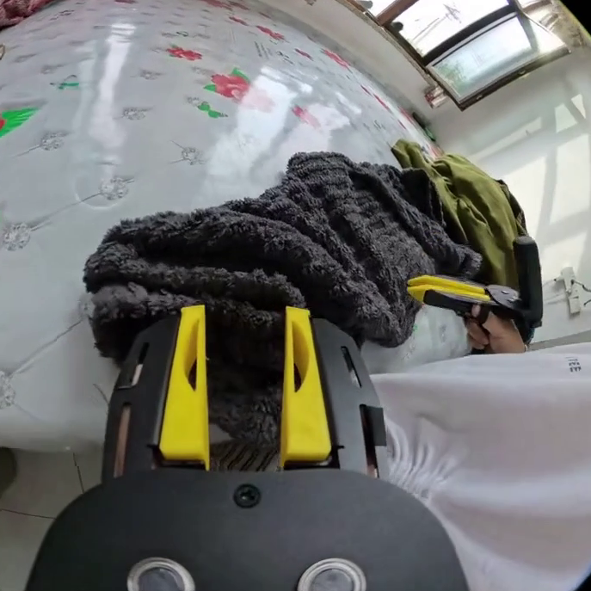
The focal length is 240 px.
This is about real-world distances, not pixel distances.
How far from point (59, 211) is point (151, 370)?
0.179 metres

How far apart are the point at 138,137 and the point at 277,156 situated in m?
0.195

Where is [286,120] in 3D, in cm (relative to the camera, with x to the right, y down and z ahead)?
(-0.5, -33.1, 39.3)

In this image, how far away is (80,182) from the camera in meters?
0.145

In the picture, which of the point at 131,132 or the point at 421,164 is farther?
the point at 421,164

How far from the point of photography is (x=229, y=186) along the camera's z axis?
25.0cm

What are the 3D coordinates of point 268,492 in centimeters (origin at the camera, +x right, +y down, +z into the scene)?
(-0.4, 4.5, 4.5)

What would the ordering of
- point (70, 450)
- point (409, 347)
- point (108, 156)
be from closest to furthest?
1. point (70, 450)
2. point (108, 156)
3. point (409, 347)

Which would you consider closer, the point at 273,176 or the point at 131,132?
the point at 131,132

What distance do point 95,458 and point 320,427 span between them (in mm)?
156

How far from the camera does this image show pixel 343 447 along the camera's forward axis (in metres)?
0.064

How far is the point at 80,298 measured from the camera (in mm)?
129

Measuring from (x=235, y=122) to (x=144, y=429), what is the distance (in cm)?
39.0

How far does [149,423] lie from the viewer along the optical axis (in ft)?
0.189

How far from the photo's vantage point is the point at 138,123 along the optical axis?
7.85 inches

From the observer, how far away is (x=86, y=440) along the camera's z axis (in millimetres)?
101

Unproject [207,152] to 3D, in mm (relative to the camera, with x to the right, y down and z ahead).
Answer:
(-98, -173, 248)

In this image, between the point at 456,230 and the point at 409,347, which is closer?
the point at 409,347

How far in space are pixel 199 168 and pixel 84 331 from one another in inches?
8.01

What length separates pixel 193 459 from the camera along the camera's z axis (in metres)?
0.055

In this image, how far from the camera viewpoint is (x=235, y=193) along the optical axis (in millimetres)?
252

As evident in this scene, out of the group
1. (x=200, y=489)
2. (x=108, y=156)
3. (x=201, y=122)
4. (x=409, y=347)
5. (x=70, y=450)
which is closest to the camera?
(x=200, y=489)
